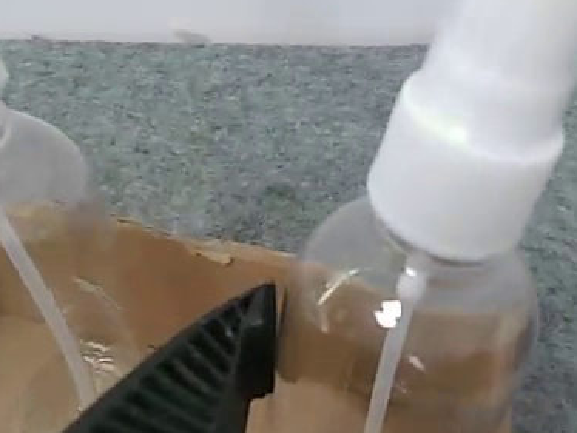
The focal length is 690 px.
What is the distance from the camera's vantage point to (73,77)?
12.52 inches

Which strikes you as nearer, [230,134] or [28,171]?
[28,171]

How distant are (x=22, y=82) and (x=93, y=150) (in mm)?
60

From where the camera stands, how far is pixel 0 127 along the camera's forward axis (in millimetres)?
127

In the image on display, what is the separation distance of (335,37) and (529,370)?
0.19 m

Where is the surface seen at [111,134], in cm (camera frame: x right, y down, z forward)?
(-7.2, -3.4, 29.1)

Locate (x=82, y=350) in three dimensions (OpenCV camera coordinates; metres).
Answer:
(-0.047, 0.030, 0.168)

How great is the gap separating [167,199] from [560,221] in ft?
0.48

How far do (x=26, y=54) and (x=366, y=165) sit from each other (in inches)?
6.72

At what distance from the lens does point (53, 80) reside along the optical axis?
1.037ft

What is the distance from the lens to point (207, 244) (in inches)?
7.14

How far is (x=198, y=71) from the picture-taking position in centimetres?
32.0

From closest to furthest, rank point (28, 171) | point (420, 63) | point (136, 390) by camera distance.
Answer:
point (136, 390) → point (28, 171) → point (420, 63)

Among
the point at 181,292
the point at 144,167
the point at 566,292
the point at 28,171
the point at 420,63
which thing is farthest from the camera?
the point at 420,63

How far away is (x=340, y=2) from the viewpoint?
0.32 m

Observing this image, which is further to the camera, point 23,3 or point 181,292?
point 23,3

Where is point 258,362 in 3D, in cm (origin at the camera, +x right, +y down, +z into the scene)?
(-0.5, 2.4, 11.8)

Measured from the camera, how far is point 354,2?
12.71 inches

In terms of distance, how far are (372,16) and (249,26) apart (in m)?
0.06

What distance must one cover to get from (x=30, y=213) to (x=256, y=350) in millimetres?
53

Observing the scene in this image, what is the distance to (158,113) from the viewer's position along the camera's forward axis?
0.30m

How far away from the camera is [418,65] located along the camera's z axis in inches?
12.58

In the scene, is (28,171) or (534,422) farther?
(534,422)
